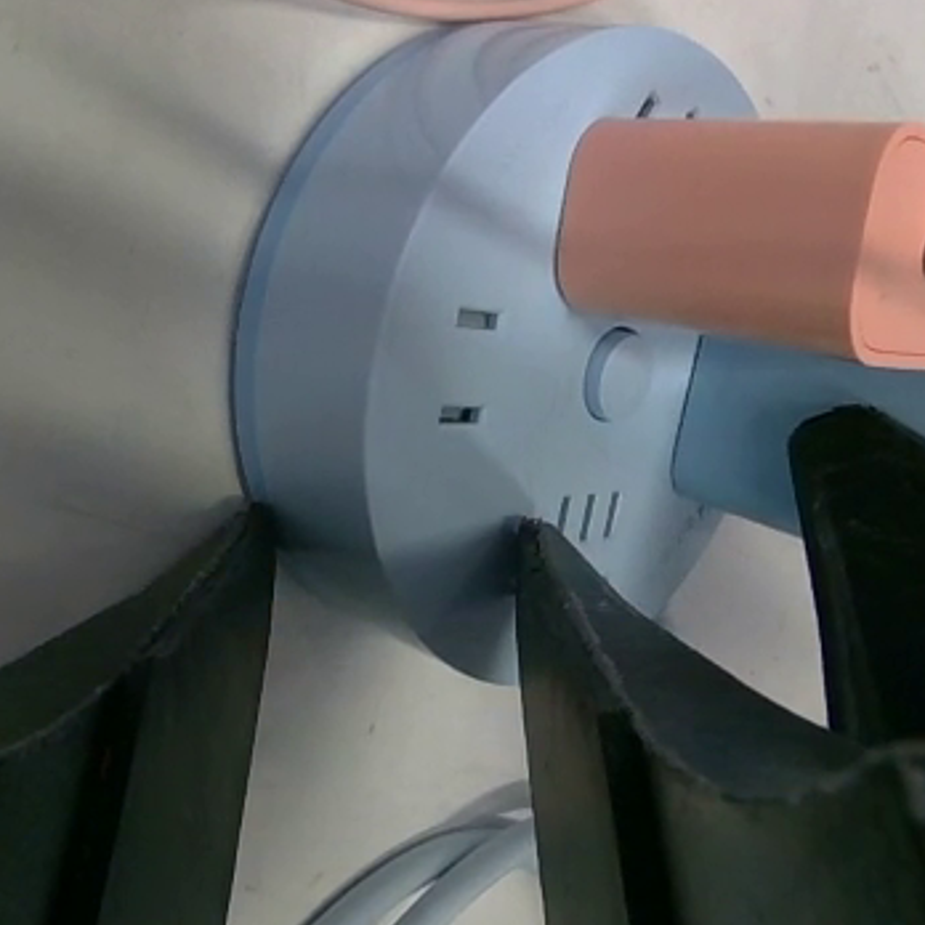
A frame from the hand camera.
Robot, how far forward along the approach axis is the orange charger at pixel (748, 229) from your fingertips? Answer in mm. 13 millimeters or so.
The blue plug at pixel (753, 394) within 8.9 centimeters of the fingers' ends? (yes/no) Yes.
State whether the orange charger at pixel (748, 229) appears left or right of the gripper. The answer is right.
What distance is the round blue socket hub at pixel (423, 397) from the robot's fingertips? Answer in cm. I'd put it at 2.7 centimeters.
